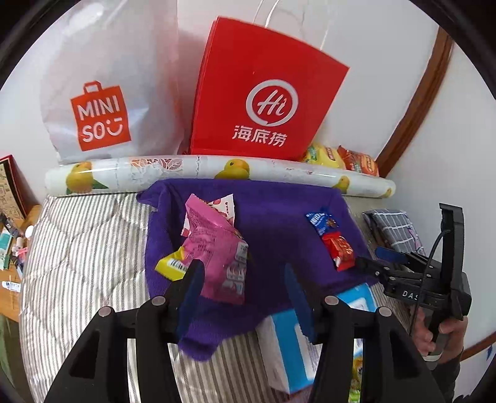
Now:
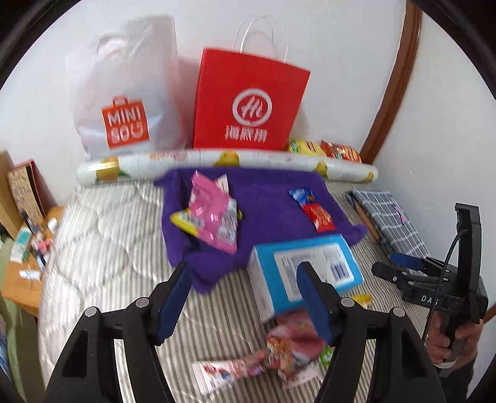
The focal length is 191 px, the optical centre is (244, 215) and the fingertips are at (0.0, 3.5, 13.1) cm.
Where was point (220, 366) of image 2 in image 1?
out of view
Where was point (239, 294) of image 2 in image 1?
[246, 360]
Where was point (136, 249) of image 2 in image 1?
[116, 295]
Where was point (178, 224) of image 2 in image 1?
[166, 274]
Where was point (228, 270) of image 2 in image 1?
[233, 334]
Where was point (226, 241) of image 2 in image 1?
[231, 295]
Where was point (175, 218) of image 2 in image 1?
[163, 265]
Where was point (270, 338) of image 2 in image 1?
out of view
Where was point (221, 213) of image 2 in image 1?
[227, 262]
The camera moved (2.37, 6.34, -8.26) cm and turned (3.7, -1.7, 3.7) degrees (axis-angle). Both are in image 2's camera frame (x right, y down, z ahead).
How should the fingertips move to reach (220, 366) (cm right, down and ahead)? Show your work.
In image 1: out of view, so can't triangulate
Depth by eye: about 15.9 cm
Right of the camera: about -2.6 cm
Down from the camera: about 16.5 cm
From the fingertips = (right, down, depth) - fingertips = (-2.6, 16.5, 15.9) - (0.0, 3.5, 13.1) = (-2.6, 13.0, 2.8) cm
Between the fingers? no
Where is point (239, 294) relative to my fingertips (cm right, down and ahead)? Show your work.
In image 1: (246, 360)
Lens distortion: too large to triangulate
Depth by eye: about 24.7 cm
Right of the camera: about -0.7 cm
Down from the camera: about 10.9 cm
From the fingertips = (right, down, depth) - fingertips = (-0.7, 10.9, 24.7) - (0.0, 3.5, 13.1) = (-0.7, 7.4, 11.6) cm
Between the fingers? no
